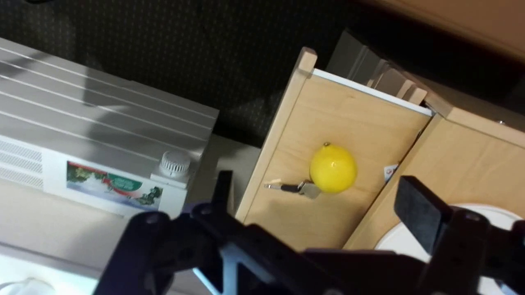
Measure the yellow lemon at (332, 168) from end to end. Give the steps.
Actual size ~ 7.2 cm
Edge pixels: (316, 152), (350, 186)
Size in pixels = sqrt((350 - 316)**2 + (186 - 152)**2) = 48 px
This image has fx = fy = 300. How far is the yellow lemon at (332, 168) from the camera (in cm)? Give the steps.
Distance from the camera = focal length * actual size / size in pixels = 300 * 7.2 / 48 = 45.0 cm
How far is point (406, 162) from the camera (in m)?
0.453
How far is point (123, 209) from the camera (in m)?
0.675
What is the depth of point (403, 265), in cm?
9.3
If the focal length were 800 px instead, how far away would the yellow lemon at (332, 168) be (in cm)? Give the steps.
Distance from the camera = focal length * actual size / size in pixels = 800 * 7.2 / 48 = 120.0 cm
